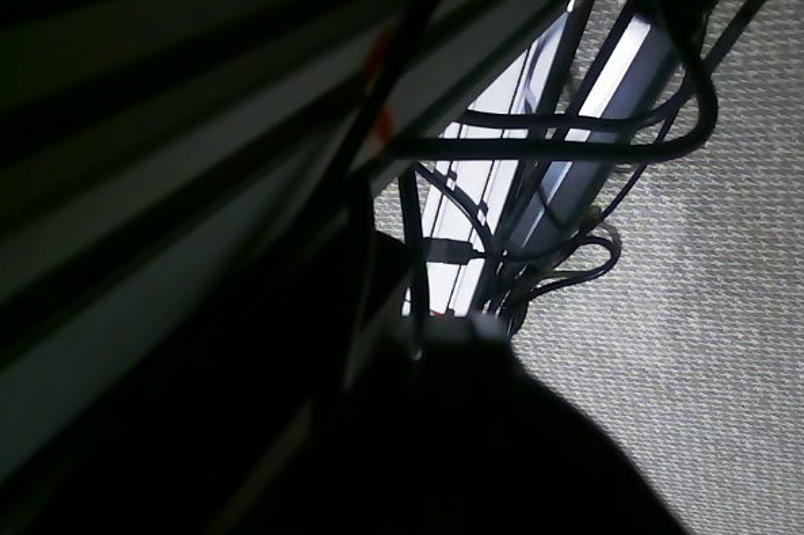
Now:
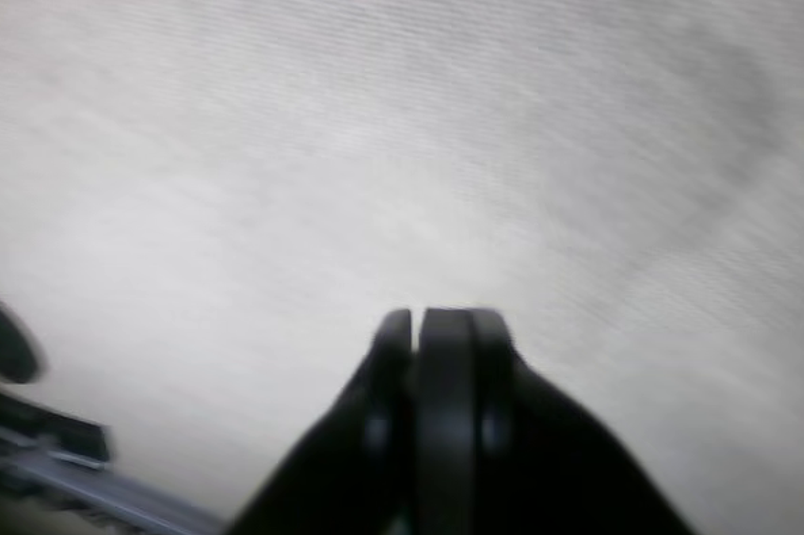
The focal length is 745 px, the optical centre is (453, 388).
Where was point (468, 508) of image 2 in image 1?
on the gripper
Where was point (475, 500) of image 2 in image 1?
on the gripper
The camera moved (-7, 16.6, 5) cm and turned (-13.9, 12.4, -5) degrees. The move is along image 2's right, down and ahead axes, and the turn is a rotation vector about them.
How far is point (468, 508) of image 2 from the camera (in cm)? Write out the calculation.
Match in image 1: it moves with the camera, so can't triangulate
Depth ≈ 9.2 cm
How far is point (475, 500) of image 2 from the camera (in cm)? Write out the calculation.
Match in image 1: it moves with the camera, so can't triangulate
Depth ≈ 9.1 cm
